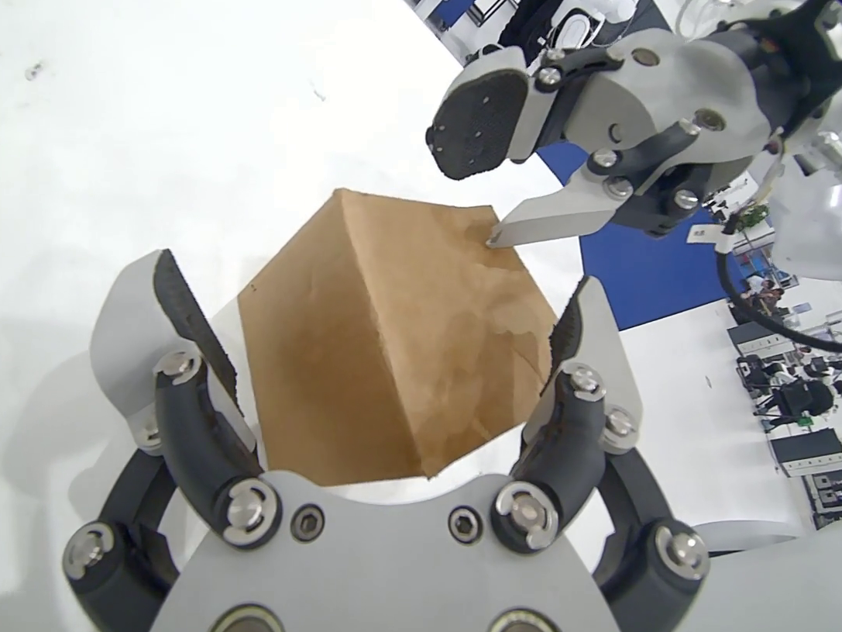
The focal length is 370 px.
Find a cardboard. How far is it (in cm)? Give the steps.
Position in the image: (400, 342)
Edge pixels: (386, 198), (412, 475)
Size in pixels = sqrt((412 - 386)**2 + (475 - 198)**2) = 278 px
Real size ~ 7.8 cm
Distance from the camera = focal length * real size / size in pixels = 370 * 7.8 / 278 = 10.4 cm
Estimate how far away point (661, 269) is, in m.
0.94
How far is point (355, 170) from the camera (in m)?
0.25
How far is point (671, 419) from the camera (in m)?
2.65
